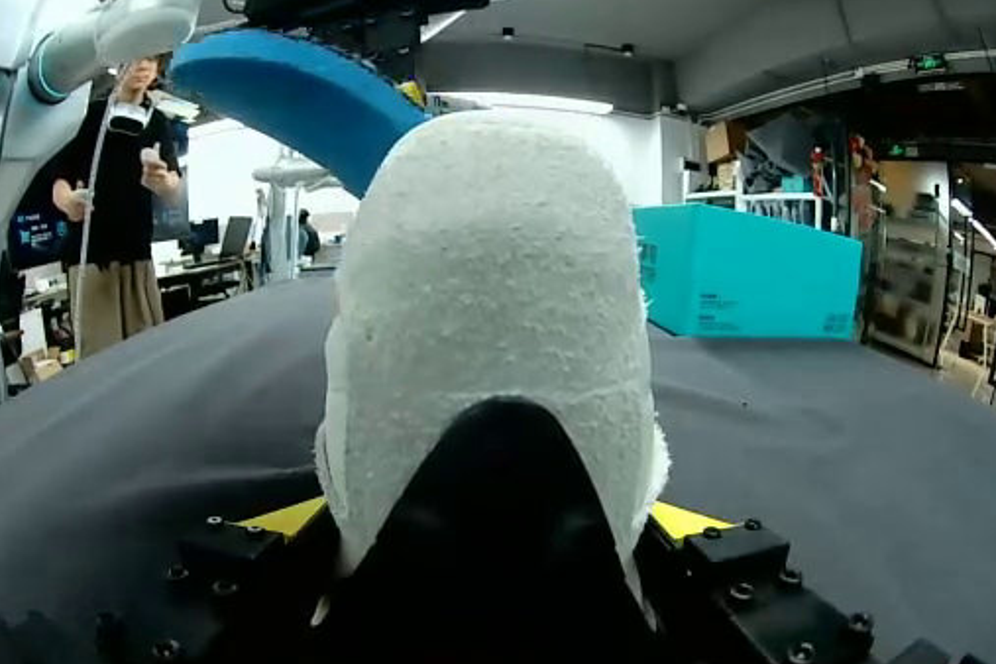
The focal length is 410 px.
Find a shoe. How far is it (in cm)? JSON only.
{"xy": [488, 301], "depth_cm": 7.0}
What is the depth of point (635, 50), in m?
3.86
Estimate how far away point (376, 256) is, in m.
0.07
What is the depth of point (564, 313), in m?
0.07
